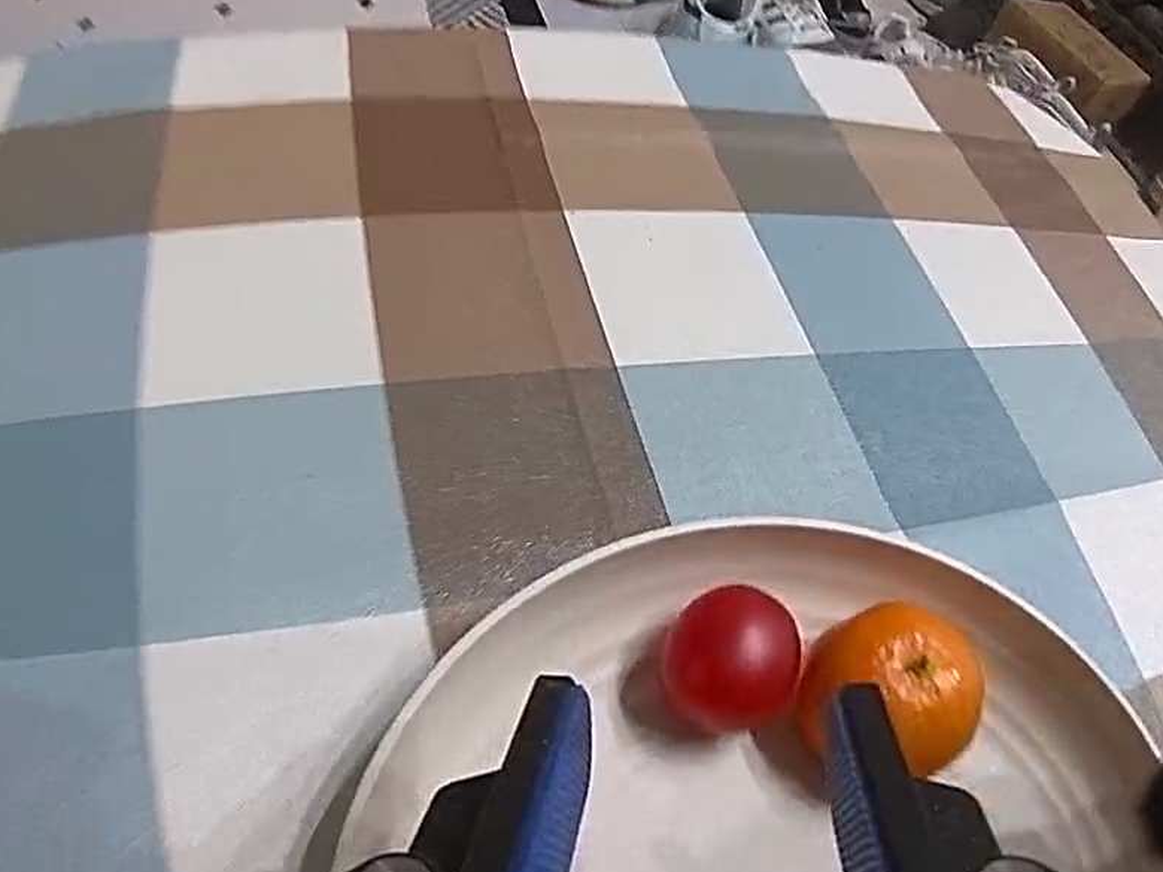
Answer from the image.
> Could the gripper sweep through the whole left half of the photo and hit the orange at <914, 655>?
no
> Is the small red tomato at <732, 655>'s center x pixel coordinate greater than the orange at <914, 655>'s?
no
